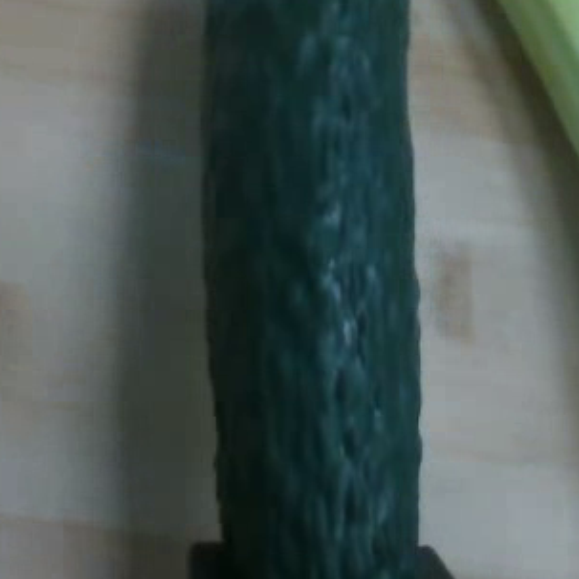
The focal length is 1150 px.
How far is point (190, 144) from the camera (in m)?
0.253
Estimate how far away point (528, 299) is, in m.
0.248
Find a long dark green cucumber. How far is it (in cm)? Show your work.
Location: (318, 472)
Edges: (210, 362), (419, 358)
Span in the image = √((419 - 210)² + (362 - 358)²) = 209 px
Physical span ≈ 2.9 cm
Depth = focal length · physical span / span in the image = 1150 · 2.9 / 209 = 16.0 cm
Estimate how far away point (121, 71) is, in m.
0.257
